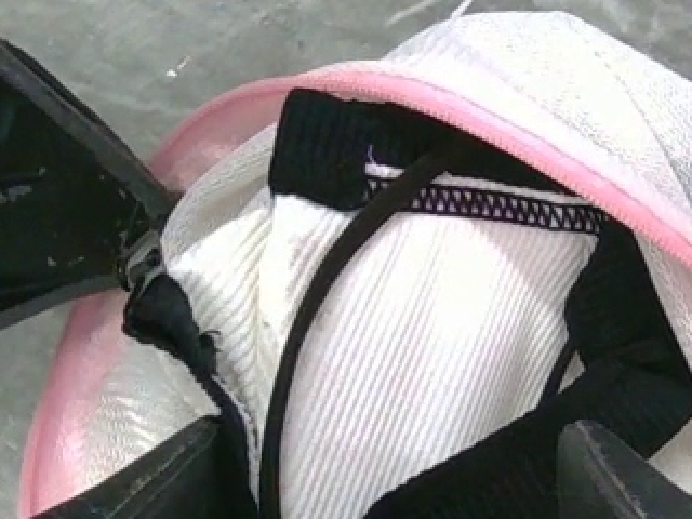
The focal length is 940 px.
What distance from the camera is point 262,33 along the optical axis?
0.821ft

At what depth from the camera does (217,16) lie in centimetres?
25.2

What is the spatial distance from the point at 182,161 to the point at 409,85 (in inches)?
2.10

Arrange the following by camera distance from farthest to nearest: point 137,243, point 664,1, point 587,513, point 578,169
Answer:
point 664,1, point 137,243, point 578,169, point 587,513

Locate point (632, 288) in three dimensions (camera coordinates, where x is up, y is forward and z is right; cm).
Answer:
(-0.5, 16.0, 5.0)

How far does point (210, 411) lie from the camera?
0.157 m

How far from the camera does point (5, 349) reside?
237 mm

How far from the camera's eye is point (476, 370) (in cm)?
15.7

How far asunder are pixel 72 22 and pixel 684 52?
0.160m

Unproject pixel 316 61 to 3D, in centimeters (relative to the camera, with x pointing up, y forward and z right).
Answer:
(5.1, 24.8, -0.7)

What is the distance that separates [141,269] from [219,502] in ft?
0.196

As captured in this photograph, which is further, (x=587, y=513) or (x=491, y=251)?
(x=491, y=251)

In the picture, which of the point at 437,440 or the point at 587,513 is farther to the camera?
the point at 437,440

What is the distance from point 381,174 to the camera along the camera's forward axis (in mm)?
159

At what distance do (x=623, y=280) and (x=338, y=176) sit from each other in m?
0.052

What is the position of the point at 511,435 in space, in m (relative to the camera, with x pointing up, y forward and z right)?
(-0.030, 0.155, 0.028)

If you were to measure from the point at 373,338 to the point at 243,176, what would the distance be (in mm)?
35

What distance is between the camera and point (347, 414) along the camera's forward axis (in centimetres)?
15.2

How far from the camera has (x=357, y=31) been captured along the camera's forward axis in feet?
0.819

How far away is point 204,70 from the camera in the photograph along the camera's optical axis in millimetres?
249

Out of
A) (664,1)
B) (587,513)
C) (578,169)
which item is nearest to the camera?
(587,513)

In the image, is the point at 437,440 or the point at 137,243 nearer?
the point at 437,440

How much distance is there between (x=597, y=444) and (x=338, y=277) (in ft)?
0.168
